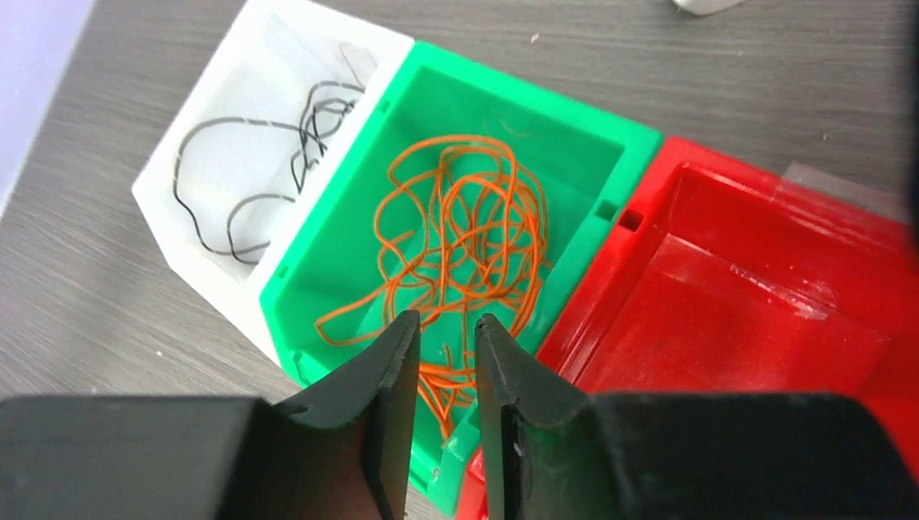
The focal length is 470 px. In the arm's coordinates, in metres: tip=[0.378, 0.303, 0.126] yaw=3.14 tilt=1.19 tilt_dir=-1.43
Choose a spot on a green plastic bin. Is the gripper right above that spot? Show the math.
Green plastic bin: pixel (585, 151)
Spot straight below the gripper: (519, 355)
Gap right in the picture ~ 0.046 m
Gap up in the picture ~ 0.077 m
Picture right, in the arm's axes = (cos(yaw), sin(yaw)) = (cos(3.14), sin(3.14)) = (-1.000, 0.002)
Picture up, in the arm's axes = (-sin(yaw), cos(yaw)) = (-0.002, -1.000)
Move = gap right * picture right + gap up * picture up = 0.046 * (-1.000, 0.002) + 0.077 * (-0.002, -1.000) = (-0.046, -0.077) m
Goal = tip + move = (0.378, 0.303) + (-0.046, -0.077) = (0.332, 0.226) m
Distance to move = sqrt((-0.046)**2 + (-0.077)**2) = 0.090 m
Lined up (within 0.02 m)? 0.090 >= 0.02, so no
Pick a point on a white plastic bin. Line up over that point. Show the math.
White plastic bin: pixel (298, 48)
Spot straight below the gripper: (519, 355)
Gap right in the picture ~ -0.116 m
Gap up in the picture ~ 0.186 m
Picture right, in the arm's axes = (cos(yaw), sin(yaw)) = (cos(3.14), sin(3.14)) = (-1.000, 0.002)
Picture up, in the arm's axes = (-sin(yaw), cos(yaw)) = (-0.002, -1.000)
Move = gap right * picture right + gap up * picture up = -0.116 * (-1.000, 0.002) + 0.186 * (-0.002, -1.000) = (0.116, -0.186) m
Goal = tip + move = (0.378, 0.303) + (0.116, -0.186) = (0.494, 0.117) m
Distance to move = sqrt(0.116**2 + (-0.186)**2) = 0.219 m
Lined up already (within 0.02 m)? 0.219 >= 0.02, so no
